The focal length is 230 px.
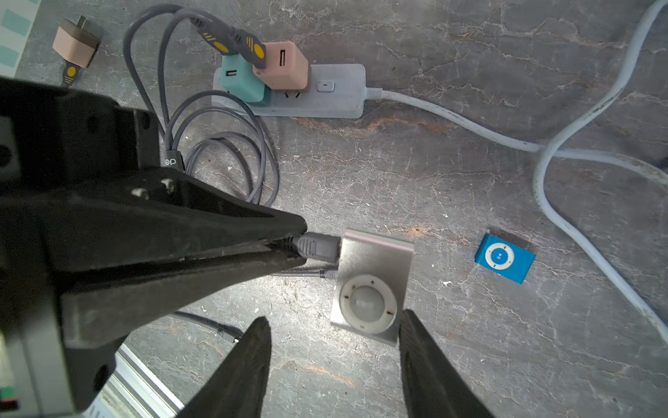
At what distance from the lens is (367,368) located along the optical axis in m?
0.248

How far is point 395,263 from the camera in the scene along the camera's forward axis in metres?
0.092

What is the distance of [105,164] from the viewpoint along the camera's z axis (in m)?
0.095

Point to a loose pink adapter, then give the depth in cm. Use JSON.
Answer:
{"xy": [76, 44], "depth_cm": 33.2}

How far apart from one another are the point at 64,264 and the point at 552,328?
1.070 feet

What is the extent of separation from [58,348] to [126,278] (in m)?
0.026

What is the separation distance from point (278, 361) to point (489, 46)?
38.2cm

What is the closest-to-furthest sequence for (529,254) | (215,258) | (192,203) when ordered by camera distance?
(215,258) < (192,203) < (529,254)

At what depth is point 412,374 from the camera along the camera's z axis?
8.1 centimetres

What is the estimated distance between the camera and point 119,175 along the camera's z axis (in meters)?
0.096

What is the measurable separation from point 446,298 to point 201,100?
0.362 metres

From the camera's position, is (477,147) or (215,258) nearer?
(215,258)

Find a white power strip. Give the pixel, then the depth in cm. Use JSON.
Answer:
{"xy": [336, 91], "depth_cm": 23.4}

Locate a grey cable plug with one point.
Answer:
(317, 246)

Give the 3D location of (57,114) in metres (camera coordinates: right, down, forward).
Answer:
(-0.090, -0.027, 0.077)

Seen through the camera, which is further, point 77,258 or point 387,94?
point 387,94

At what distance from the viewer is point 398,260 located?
0.092 metres

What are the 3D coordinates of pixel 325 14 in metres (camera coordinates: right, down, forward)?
(-0.004, -0.200, 0.266)

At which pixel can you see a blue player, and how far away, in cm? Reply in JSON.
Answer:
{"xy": [505, 258], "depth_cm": 21.0}

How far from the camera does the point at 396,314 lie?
0.092 meters

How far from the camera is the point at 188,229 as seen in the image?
0.080 metres
